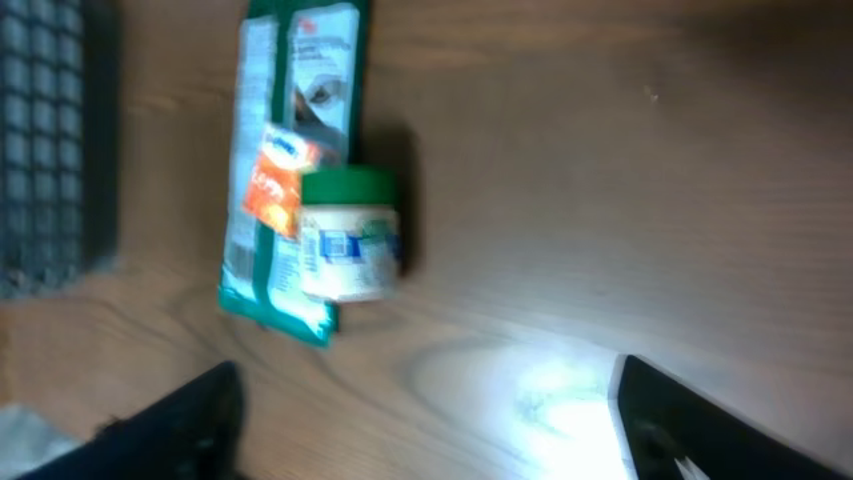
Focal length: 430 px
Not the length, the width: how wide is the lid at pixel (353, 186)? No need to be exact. Approx. 1 in.
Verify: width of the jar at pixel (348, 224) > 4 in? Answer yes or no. No.
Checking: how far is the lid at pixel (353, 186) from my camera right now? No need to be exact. Approx. 11 in.
